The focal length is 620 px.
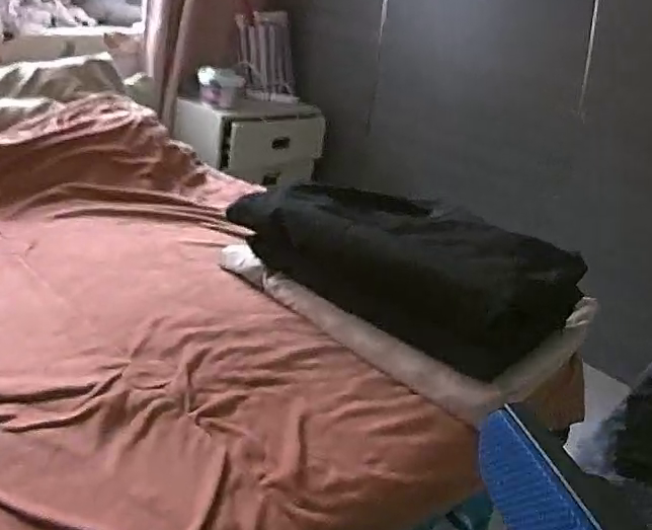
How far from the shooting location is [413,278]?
2.129ft

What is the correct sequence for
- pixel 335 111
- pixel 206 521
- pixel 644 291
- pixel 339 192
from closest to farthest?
pixel 206 521 < pixel 339 192 < pixel 644 291 < pixel 335 111

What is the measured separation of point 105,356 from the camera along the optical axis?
2.014ft

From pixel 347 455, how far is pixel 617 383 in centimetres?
127.0

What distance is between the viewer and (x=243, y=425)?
552 millimetres

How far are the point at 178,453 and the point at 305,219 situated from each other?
1.093 ft

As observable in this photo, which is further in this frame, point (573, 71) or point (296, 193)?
point (573, 71)

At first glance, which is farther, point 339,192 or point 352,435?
point 339,192

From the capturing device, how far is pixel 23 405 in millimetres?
510

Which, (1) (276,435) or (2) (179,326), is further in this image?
(2) (179,326)

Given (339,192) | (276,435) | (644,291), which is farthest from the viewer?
(644,291)

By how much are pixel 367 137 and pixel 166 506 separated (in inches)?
65.86

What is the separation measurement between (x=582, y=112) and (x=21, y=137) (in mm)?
1318

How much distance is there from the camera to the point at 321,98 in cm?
207.6

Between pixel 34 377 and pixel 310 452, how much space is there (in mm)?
274

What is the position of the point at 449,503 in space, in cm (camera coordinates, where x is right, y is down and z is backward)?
(12.8, 23.3, -57.5)

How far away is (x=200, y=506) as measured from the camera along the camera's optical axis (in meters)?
0.44

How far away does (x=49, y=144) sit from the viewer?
1044 mm

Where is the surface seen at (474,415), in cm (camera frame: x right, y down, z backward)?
(15.4, 15.3, -60.9)

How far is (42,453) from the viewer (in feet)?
1.51

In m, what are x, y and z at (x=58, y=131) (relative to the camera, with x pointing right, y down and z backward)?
(-0.509, -0.255, -1.090)

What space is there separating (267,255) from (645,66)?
112.0cm

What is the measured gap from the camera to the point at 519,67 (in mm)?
1571
